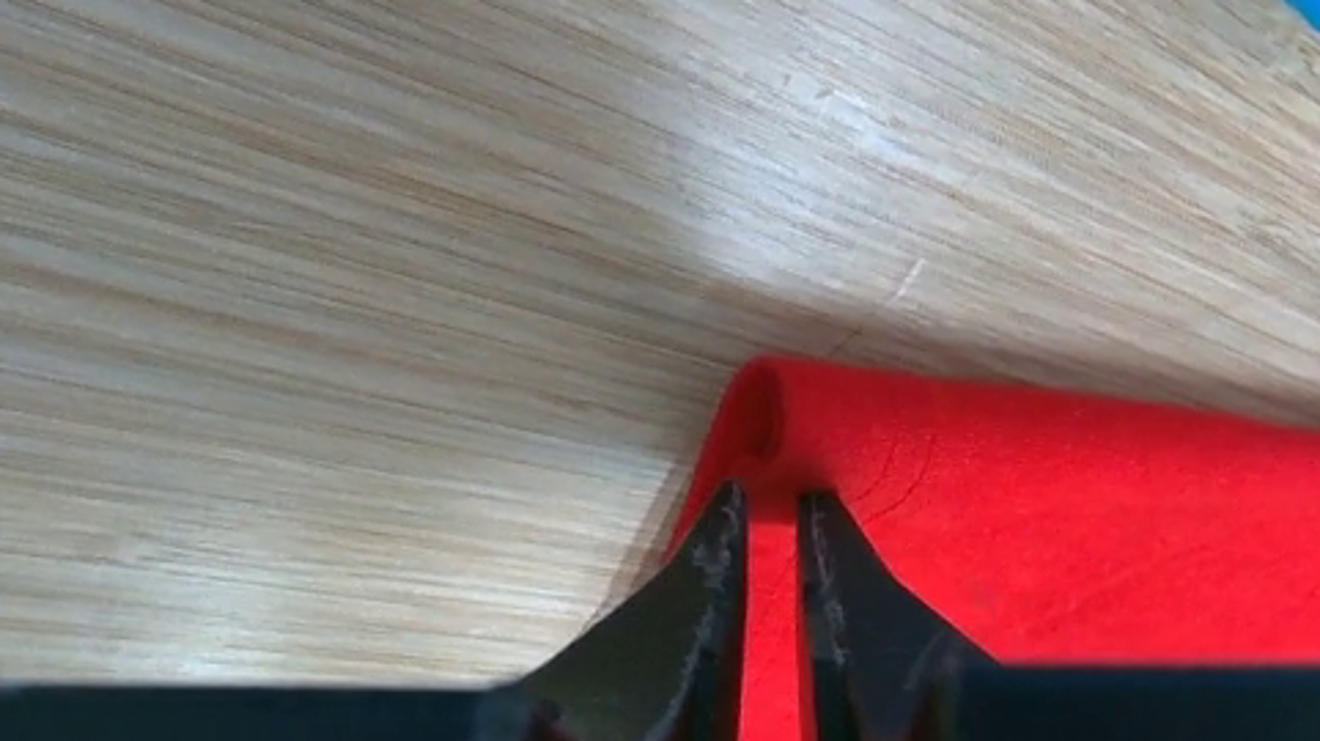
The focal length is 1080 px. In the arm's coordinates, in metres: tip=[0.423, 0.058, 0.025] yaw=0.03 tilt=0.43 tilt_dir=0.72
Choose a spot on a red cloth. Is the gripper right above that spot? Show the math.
Red cloth: pixel (1068, 525)
Where the gripper would land: (751, 456)
Offset right in the image ~ 0.051 m
Offset up in the image ~ -0.023 m
Image right, in the arm's axes = (cos(yaw), sin(yaw)) = (cos(0.03), sin(0.03)) = (1.000, 0.030)
Image up, in the arm's axes = (-sin(yaw), cos(yaw)) = (-0.030, 1.000)
Move = offset right * image right + offset up * image up = 0.051 * (1.000, 0.030) + (-0.023) * (-0.030, 1.000) = (0.052, -0.021) m
New position = tip + move = (0.423, 0.058) + (0.052, -0.021) = (0.475, 0.037) m
Length of the move = sqrt(0.052**2 + (-0.021)**2) = 0.056 m
Lined up (within 0.02 m)? 0.056 >= 0.02, so no
